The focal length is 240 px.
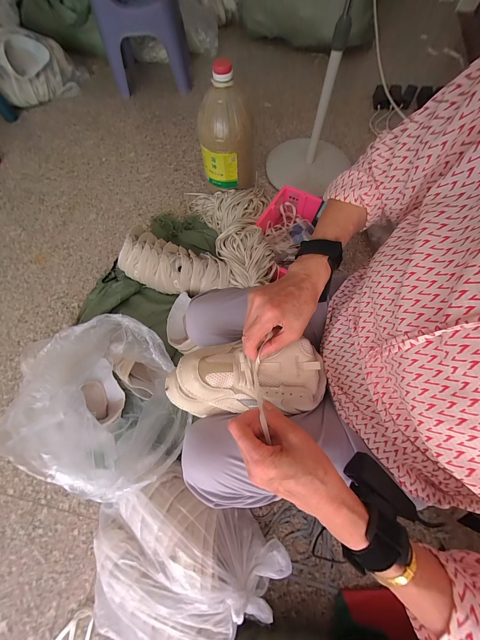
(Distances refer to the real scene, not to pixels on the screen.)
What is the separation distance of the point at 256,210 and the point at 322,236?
0.772 metres

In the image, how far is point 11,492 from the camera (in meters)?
0.681

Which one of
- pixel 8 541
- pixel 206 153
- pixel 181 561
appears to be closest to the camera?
pixel 181 561

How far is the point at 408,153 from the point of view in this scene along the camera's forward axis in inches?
11.77

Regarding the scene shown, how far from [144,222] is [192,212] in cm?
20.8

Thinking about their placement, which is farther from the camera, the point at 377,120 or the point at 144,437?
the point at 377,120

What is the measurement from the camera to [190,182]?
1163 mm

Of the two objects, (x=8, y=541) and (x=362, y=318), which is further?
(x=8, y=541)

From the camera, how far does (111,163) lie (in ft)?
3.656

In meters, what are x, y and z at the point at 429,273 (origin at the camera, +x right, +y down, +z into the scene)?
(0.185, -0.046, 0.238)

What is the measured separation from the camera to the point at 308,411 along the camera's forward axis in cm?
35.7

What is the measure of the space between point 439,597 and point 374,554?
4.7 cm

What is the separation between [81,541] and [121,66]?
1.839 m

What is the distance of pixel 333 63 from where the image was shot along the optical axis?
0.955 m

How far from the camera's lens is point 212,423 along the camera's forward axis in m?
0.364

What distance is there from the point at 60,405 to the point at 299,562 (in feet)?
2.266

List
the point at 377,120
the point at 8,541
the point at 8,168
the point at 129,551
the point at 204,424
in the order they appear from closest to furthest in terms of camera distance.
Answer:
the point at 204,424, the point at 129,551, the point at 8,541, the point at 8,168, the point at 377,120

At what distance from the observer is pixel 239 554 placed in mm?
530

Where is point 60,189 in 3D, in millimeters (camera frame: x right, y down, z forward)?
(-789, -576, 1072)

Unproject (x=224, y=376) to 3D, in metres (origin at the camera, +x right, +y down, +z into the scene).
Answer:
(-0.022, 0.079, 0.340)

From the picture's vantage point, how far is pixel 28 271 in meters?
0.944

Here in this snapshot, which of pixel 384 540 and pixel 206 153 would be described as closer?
pixel 384 540

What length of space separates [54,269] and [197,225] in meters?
0.584
